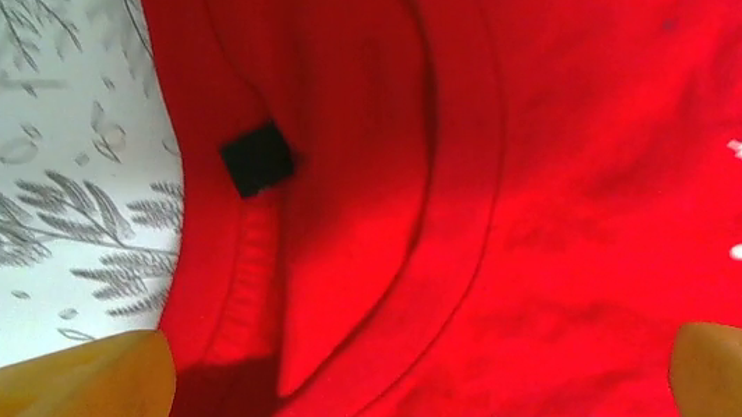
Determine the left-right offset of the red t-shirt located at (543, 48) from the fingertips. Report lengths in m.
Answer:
It comes to 0.037 m to the right.
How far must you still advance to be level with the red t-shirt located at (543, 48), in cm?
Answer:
8.7 cm along the approach axis.
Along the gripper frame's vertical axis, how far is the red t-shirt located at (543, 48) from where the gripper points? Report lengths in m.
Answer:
It's 0.030 m up in the gripper's frame.
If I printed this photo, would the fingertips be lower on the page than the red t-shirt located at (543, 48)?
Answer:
Yes.
